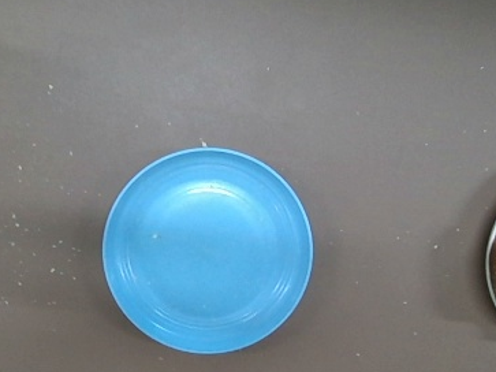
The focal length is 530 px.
Estimate the distance from the camera to the blue plate at (208, 242). Give it in cm. Roughly is fine. Answer in JSON. Answer: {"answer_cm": 52}
Tell me if the blue plate at (208, 242) is wider than 9 cm. Answer in JSON. Answer: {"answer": true}
